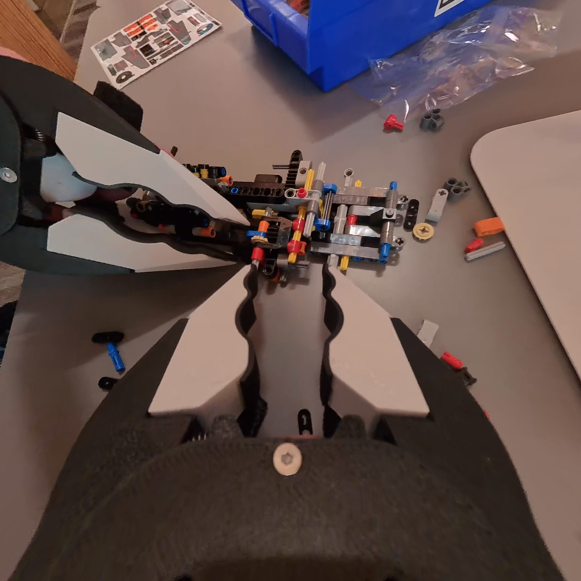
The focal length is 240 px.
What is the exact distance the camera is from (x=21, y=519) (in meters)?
0.15

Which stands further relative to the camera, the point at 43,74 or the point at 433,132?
the point at 433,132

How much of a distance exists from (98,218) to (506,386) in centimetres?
23.6

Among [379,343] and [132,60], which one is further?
[132,60]

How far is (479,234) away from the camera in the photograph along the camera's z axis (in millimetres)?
159

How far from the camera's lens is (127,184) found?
129 mm

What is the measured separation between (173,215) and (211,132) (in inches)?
4.79

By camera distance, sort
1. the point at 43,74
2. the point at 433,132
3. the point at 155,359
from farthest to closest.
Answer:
the point at 433,132, the point at 43,74, the point at 155,359

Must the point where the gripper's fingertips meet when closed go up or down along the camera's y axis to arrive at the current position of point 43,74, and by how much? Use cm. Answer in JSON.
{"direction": "up", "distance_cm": 7.6}

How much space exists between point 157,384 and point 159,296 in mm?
141

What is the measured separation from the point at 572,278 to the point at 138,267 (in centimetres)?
25.4

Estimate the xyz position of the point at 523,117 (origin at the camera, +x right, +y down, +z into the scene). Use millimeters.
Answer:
(179, -133, 187)

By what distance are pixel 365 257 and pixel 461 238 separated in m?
0.07

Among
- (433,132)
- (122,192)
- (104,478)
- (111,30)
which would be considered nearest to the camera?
(104,478)

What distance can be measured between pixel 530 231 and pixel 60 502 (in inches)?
9.27

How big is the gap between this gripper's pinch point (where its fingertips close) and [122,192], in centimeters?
12.9

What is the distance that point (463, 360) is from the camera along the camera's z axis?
0.14 m

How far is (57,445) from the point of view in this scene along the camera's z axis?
0.16 meters

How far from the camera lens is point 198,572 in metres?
0.04

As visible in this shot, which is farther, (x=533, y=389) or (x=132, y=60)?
(x=132, y=60)

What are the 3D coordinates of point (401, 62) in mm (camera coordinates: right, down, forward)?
(102, -210, 224)

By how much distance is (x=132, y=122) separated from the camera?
0.461ft

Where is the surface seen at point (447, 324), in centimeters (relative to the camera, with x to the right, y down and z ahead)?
(9.4, 2.1, 14.6)

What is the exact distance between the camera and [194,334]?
0.278ft

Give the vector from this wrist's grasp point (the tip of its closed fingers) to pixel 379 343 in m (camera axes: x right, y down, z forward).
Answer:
(0.030, 0.033, -0.070)

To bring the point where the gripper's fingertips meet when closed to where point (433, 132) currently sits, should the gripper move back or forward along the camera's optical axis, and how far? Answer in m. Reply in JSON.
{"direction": "forward", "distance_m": 0.045}

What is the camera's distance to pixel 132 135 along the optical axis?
4.76 inches
